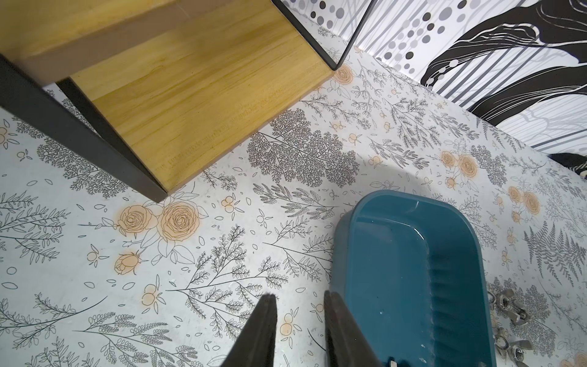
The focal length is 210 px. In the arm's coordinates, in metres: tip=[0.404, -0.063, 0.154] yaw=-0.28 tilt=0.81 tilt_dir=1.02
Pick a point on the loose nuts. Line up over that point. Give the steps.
Loose nuts: at (508, 305)
Where the gripper would land: (262, 273)
Error right in the image ≈ 0.353 m
Error up in the image ≈ -0.049 m
Image right, in the arm's axes = (cos(yaw), sin(yaw)) = (cos(-0.28), sin(-0.28)) = (0.961, -0.276)
Image up, in the arm's axes = (-sin(yaw), cos(yaw)) = (0.276, 0.961)
Move = error right × image right + error up × image up = 0.353 × (0.961, -0.276) + (-0.049) × (0.276, 0.961) = (0.326, -0.145) m
Goal = tip + move = (0.404, -0.063) + (0.326, -0.145) = (0.730, -0.208) m
Length of the move = √(0.326² + (-0.145)²) = 0.357 m
Lined up to begin with (within 0.02 m)? 0.357 ≥ 0.02, so no
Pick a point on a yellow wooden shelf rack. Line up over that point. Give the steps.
Yellow wooden shelf rack: at (196, 95)
Where the gripper would land: (262, 273)
Error right in the image ≈ -0.087 m
Error up in the image ≈ 0.188 m
Image right, in the arm's axes = (cos(yaw), sin(yaw)) = (cos(-0.28), sin(-0.28)) = (0.961, -0.276)
Image up, in the arm's axes = (-sin(yaw), cos(yaw)) = (0.276, 0.961)
Move = error right × image right + error up × image up = -0.087 × (0.961, -0.276) + 0.188 × (0.276, 0.961) = (-0.032, 0.205) m
Goal = tip + move = (0.404, -0.063) + (-0.032, 0.205) = (0.372, 0.142) m
Length of the move = √((-0.032)² + 0.205²) = 0.207 m
Lined up to begin with (within 0.02 m)? 0.207 ≥ 0.02, so no
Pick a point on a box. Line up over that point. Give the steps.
Box: at (413, 254)
Where the gripper would land: (262, 273)
Error right in the image ≈ 0.198 m
Error up in the image ≈ 0.018 m
Image right, in the arm's axes = (cos(yaw), sin(yaw)) = (cos(-0.28), sin(-0.28)) = (0.961, -0.276)
Image up, in the arm's axes = (-sin(yaw), cos(yaw)) = (0.276, 0.961)
Move = error right × image right + error up × image up = 0.198 × (0.961, -0.276) + 0.018 × (0.276, 0.961) = (0.195, -0.037) m
Goal = tip + move = (0.404, -0.063) + (0.195, -0.037) = (0.599, -0.100) m
Length of the move = √(0.195² + (-0.037)²) = 0.198 m
Lined up to begin with (within 0.02 m)? 0.198 ≥ 0.02, so no
